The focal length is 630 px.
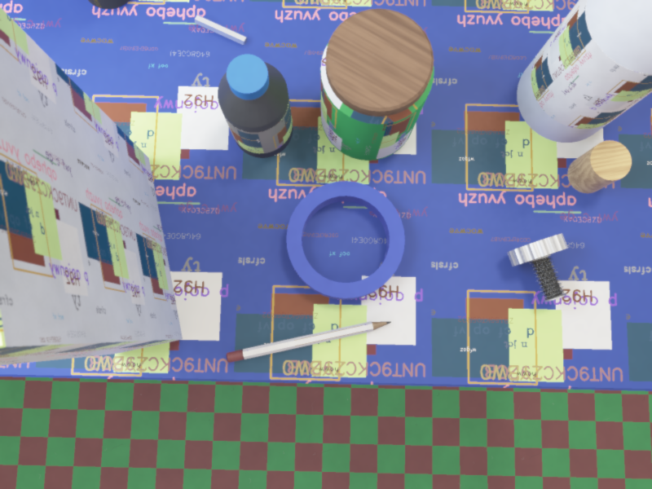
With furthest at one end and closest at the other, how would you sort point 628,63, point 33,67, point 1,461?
1. point 1,461
2. point 628,63
3. point 33,67

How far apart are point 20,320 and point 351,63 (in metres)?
0.293

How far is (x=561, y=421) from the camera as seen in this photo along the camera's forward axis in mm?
1186

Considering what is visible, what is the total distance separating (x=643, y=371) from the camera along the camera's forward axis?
551mm

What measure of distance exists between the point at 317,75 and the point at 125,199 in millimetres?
224

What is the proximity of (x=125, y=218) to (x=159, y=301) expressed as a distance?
0.079 metres

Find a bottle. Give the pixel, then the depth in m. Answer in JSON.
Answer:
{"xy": [256, 106], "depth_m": 0.475}

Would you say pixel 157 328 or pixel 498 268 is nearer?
pixel 157 328

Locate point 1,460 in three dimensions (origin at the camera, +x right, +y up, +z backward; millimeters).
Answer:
(-604, -403, -1169)

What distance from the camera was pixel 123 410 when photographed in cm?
118.4

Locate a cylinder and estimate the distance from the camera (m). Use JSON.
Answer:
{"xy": [599, 167], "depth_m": 0.526}

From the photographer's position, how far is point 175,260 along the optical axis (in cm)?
56.2

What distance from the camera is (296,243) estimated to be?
541 mm

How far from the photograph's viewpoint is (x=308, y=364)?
1.805 feet

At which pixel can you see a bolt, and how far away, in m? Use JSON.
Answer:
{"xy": [542, 263], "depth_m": 0.533}

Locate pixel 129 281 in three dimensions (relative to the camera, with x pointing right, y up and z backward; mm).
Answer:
(-134, -25, -427)

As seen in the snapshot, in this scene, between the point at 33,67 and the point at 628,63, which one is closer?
the point at 33,67

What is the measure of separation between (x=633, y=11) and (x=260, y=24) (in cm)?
33.4

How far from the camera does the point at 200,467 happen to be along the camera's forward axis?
46.07 inches

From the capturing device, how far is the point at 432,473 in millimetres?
1171
